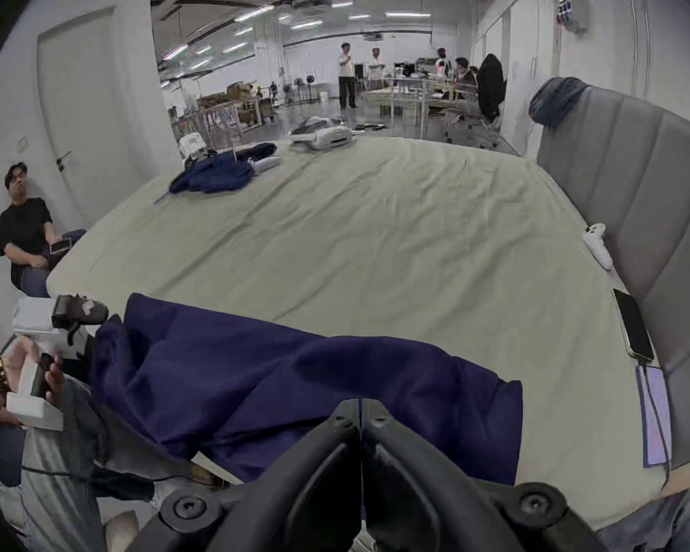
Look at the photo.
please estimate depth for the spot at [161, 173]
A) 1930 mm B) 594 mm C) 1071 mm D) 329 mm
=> A
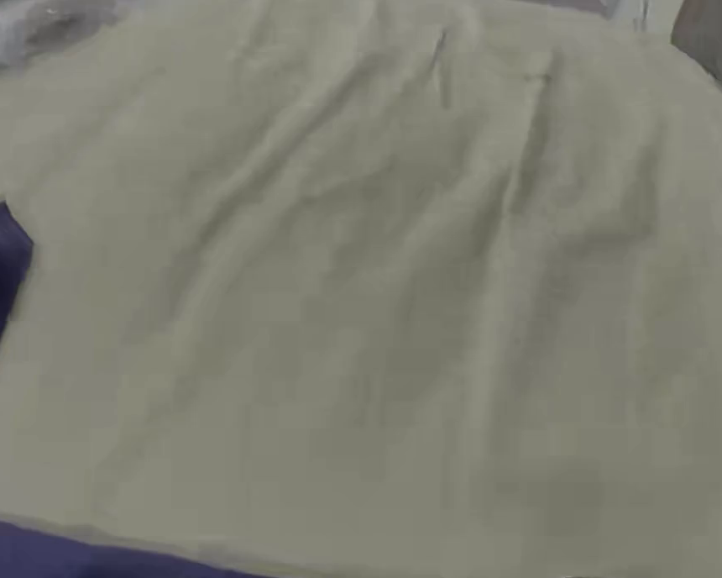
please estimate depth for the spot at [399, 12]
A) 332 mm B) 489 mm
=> B
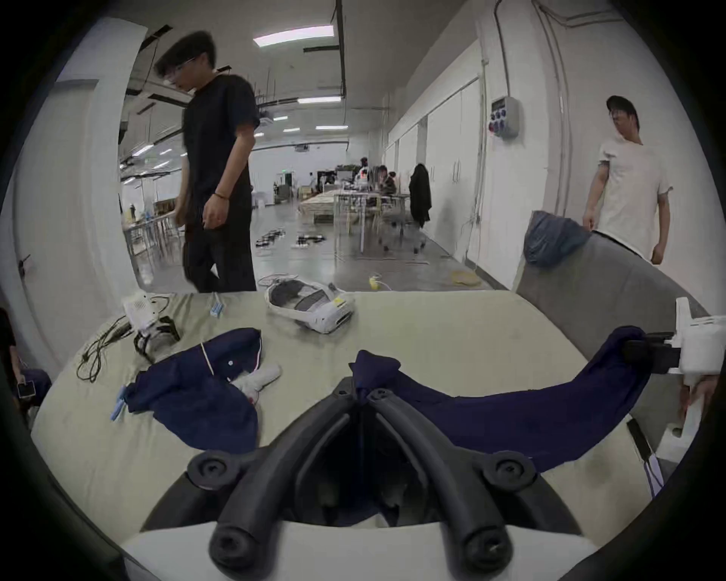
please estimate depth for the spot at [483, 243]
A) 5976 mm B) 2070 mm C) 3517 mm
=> B
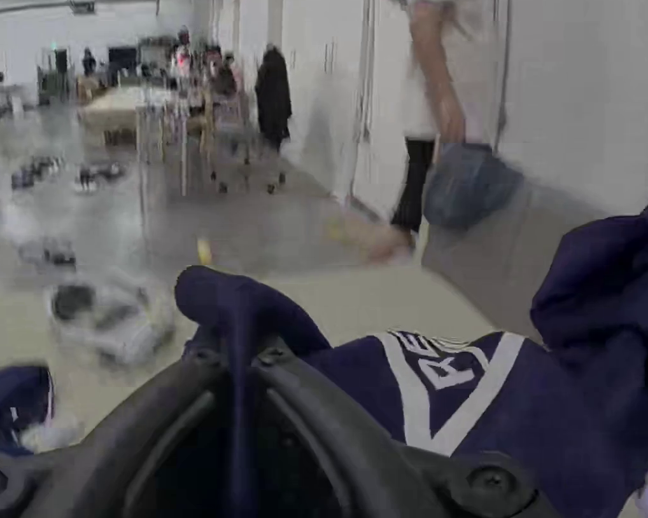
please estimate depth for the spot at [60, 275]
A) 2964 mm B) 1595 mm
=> B
